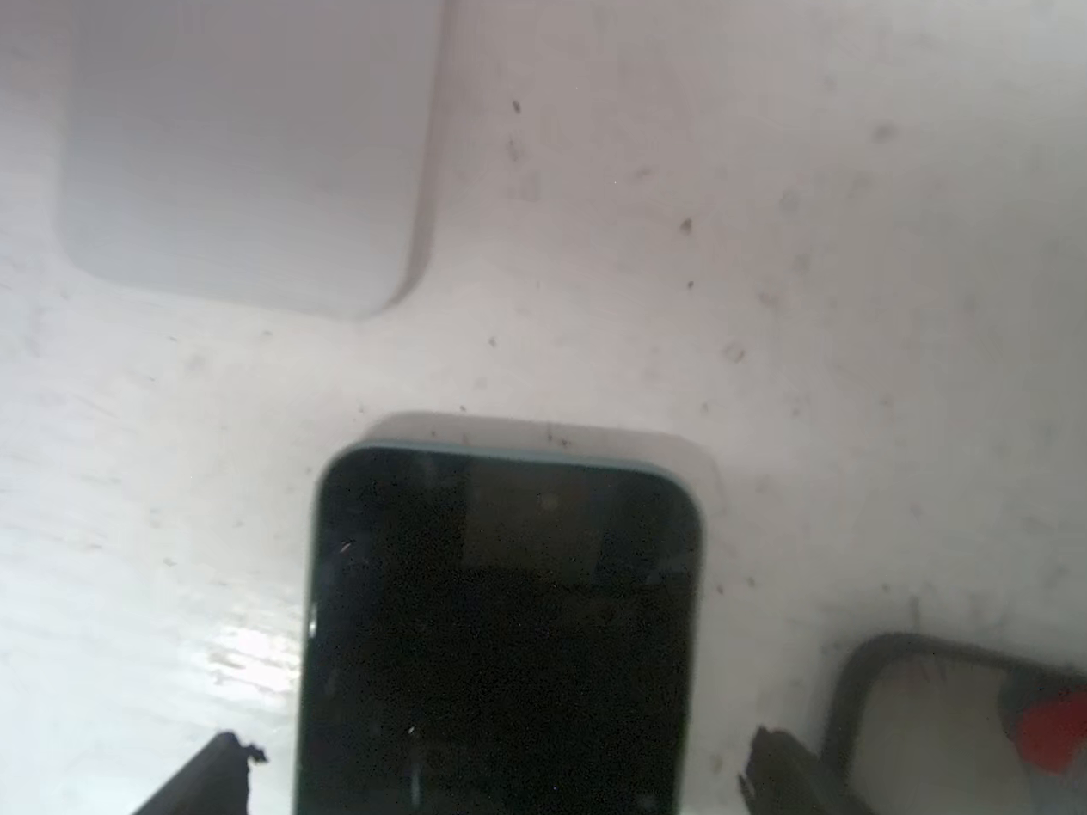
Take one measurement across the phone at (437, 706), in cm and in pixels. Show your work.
Physical span ~ 7.1 cm
Edges: (301, 695), (685, 728)
Span in pixels = sqrt((685 - 301)**2 + (728 - 695)**2) = 385 px
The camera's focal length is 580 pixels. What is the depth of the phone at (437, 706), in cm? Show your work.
Depth = focal length * physical span / span in pixels = 580 * 7.1 / 385 = 10.7 cm
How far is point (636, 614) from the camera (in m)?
0.105
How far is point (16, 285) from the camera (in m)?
0.116
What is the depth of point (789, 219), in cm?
11.3
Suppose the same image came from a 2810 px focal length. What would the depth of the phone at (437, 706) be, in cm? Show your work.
Depth = focal length * physical span / span in pixels = 2810 * 7.1 / 385 = 51.8 cm
